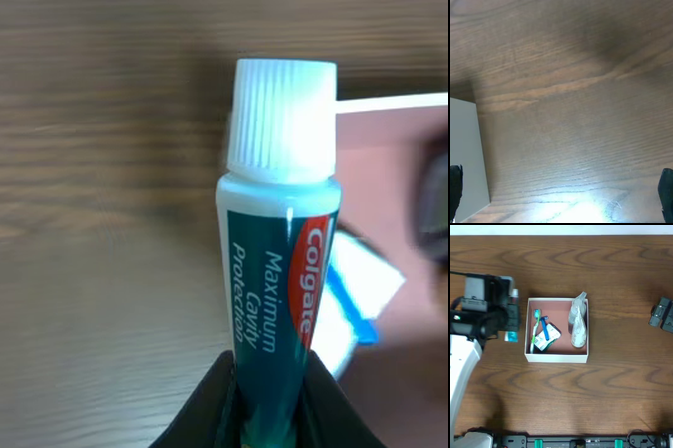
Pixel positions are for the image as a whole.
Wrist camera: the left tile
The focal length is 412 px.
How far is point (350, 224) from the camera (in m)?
0.299
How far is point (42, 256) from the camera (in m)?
0.265
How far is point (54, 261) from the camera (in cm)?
26.6
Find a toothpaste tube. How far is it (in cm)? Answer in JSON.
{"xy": [277, 253], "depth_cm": 5.8}
